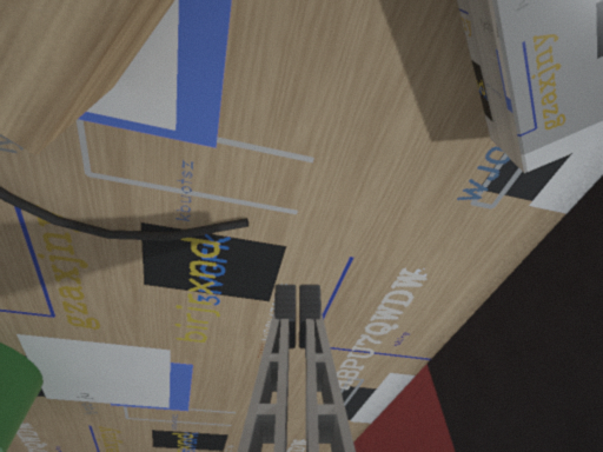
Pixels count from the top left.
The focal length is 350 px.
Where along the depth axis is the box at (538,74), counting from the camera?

10.1 centimetres.

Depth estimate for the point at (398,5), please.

11.3 centimetres.

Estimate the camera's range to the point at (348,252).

18.5 centimetres.

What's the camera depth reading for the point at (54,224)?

16.2 centimetres.

